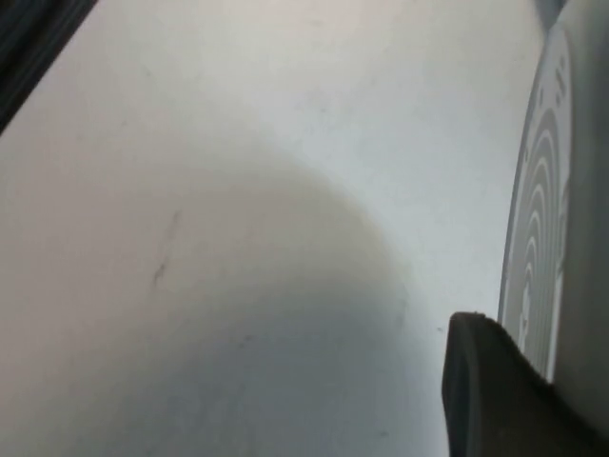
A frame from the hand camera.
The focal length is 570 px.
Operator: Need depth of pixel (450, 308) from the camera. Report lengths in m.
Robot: 0.262
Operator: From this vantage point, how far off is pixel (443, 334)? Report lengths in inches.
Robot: 4.0
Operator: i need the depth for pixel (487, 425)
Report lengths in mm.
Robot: 73
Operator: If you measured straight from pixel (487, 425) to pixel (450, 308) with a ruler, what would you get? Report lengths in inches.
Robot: 7.7
